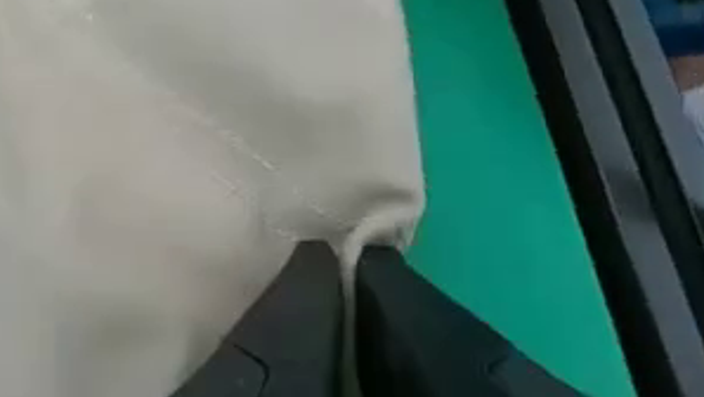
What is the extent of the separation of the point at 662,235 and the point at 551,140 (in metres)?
0.023

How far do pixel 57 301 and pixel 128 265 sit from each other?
0.038ft

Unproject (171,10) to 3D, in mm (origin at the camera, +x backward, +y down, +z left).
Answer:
(-124, -32, 30)

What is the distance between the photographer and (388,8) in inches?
5.12

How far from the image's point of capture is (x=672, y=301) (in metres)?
0.128

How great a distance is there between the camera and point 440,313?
3.33 inches

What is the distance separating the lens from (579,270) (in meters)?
0.130

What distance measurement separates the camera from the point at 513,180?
13.3 centimetres

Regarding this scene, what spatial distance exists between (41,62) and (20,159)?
0.057 ft

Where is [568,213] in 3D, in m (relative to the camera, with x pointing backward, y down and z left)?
(-0.133, 0.002, -0.035)

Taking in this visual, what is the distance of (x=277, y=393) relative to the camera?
0.065m

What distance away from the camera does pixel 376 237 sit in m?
0.111

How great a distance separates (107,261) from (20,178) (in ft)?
0.064

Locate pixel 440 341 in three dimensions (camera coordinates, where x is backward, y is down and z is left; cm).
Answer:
(-7.8, 1.4, -0.8)

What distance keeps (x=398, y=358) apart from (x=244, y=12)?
0.069 m

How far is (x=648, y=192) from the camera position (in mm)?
135

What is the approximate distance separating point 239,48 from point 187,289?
0.040 m

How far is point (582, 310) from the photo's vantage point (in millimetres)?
128
